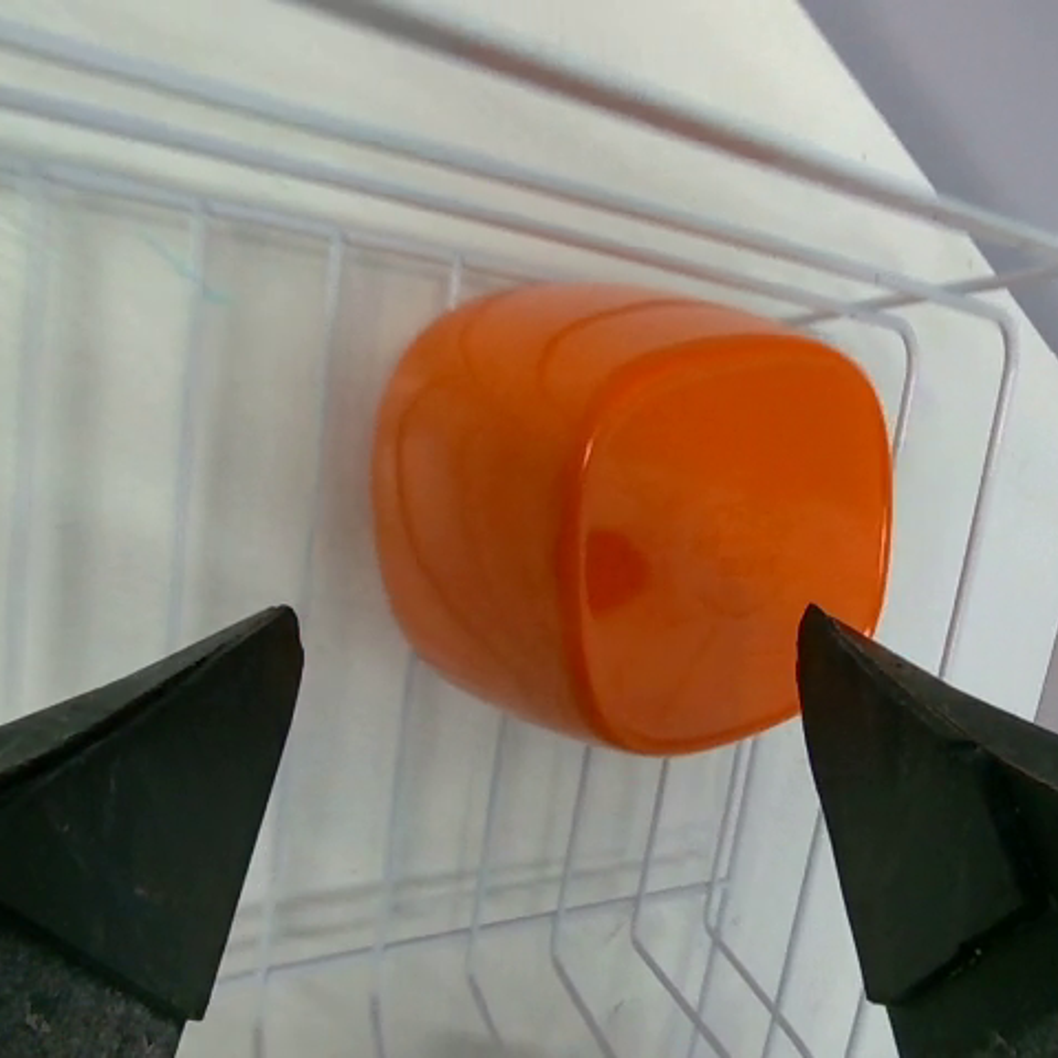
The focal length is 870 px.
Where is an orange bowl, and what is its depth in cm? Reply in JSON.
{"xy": [624, 474], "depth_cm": 15.2}
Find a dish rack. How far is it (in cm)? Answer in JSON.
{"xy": [139, 340], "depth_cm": 19.4}
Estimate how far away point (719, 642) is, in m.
0.171
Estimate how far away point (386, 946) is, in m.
0.267
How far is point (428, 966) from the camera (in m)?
0.277
